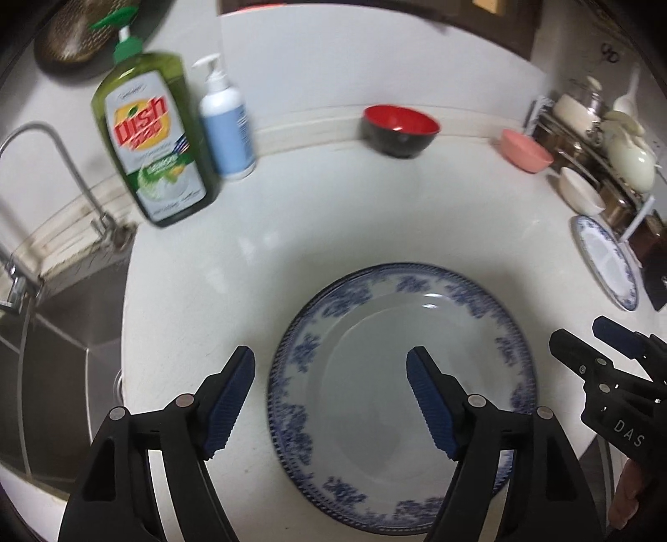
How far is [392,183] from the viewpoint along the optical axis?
12.70 inches

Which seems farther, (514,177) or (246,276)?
(514,177)

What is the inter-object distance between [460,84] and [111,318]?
689 mm

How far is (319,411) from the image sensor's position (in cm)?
16.0

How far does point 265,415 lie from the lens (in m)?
0.172

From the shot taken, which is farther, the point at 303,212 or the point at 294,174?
the point at 294,174

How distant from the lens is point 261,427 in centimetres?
16.7

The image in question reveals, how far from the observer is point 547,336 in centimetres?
20.0

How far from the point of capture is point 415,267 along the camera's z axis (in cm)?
21.4

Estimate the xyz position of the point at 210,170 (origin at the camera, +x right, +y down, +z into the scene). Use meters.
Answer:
(-0.152, -0.144, 0.277)

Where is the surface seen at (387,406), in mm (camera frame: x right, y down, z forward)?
(42, 90, 170)

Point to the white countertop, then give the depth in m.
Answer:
(317,225), 0.277 m

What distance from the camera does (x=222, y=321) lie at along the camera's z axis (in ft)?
0.706

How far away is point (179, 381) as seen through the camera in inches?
7.22

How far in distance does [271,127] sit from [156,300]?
0.300 meters

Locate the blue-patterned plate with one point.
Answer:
(400, 375)

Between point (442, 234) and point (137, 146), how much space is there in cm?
35.2

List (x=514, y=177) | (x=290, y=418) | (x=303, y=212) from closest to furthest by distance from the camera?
(x=290, y=418), (x=303, y=212), (x=514, y=177)

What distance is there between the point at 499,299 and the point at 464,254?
0.065 metres
